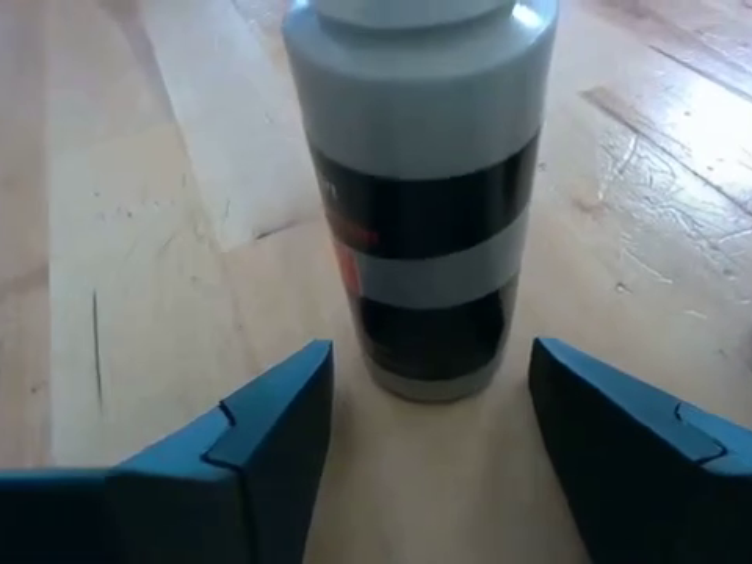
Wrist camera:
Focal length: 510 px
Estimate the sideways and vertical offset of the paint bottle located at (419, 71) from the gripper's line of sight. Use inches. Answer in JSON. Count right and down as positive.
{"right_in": -0.3, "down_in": -2.3}
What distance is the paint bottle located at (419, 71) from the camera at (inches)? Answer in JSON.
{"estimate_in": 2.1}
